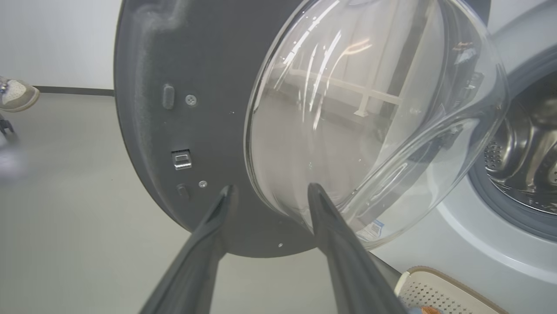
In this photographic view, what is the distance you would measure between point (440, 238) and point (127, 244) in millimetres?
771

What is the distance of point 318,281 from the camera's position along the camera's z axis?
0.523 m

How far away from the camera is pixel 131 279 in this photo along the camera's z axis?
0.493 metres

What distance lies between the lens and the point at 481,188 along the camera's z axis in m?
0.388

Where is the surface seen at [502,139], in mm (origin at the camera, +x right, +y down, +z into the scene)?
(392, -24, 359)

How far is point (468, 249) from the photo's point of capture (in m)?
0.429

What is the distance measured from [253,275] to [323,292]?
6.64 inches

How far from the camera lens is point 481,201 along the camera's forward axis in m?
0.393

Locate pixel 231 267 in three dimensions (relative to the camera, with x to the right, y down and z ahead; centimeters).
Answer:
(-11.6, 28.4, 53.3)

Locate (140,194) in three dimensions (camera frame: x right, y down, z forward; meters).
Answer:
(-0.450, 0.136, 0.697)

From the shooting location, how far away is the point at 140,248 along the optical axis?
1.831 ft

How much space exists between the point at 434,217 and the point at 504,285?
0.575ft

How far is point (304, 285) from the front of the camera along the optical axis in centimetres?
51.3

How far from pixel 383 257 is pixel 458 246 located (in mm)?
199

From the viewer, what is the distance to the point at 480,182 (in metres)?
0.385

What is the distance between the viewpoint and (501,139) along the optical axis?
36.0cm
